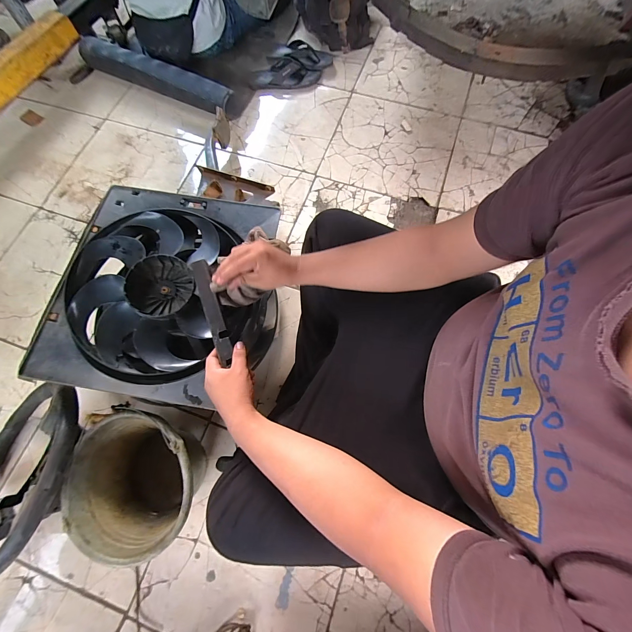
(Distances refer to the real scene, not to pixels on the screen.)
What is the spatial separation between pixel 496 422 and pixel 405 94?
113.8 centimetres

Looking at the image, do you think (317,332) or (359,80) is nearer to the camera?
(317,332)

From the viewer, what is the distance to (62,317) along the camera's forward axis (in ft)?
1.906

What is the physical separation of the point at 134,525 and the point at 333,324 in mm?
547

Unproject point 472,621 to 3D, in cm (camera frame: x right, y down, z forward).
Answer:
(11.3, 22.1, 21.1)

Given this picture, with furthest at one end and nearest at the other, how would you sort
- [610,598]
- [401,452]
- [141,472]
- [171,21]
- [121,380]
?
[171,21] → [141,472] → [121,380] → [401,452] → [610,598]

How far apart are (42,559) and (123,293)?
1.910ft

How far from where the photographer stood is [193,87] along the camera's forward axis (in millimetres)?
936

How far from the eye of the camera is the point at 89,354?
56.1 centimetres

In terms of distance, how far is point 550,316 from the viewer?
25.3 cm

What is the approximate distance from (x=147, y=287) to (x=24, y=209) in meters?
0.638

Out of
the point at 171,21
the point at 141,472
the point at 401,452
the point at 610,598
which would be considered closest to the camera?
the point at 610,598

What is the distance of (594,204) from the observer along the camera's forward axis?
23.0 centimetres

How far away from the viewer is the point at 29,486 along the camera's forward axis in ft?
2.054

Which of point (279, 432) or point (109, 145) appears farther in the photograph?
point (109, 145)

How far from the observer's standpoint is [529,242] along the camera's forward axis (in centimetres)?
33.3

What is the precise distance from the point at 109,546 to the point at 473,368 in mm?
653

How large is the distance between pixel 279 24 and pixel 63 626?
1801 mm

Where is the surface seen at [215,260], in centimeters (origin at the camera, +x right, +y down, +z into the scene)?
(-22.1, -12.3, 64.2)

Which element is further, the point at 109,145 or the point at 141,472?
the point at 109,145

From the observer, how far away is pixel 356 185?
0.928 m

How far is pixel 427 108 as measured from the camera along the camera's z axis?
98.0cm

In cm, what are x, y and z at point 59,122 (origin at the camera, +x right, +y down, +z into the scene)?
(-86.3, -64.9, 98.1)
